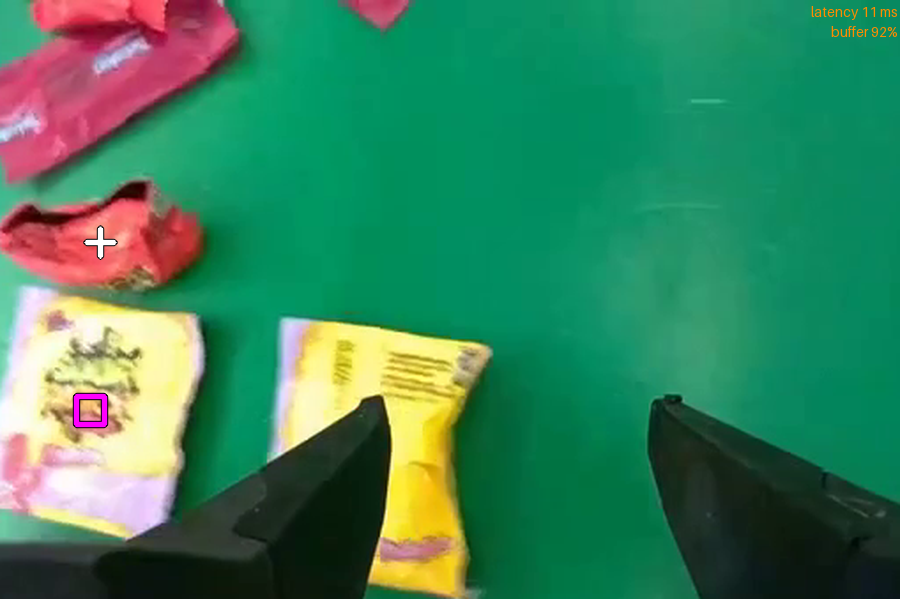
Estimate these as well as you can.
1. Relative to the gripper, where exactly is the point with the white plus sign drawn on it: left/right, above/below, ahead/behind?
14 cm left / 1 cm up / 11 cm forward
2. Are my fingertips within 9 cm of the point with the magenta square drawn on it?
No
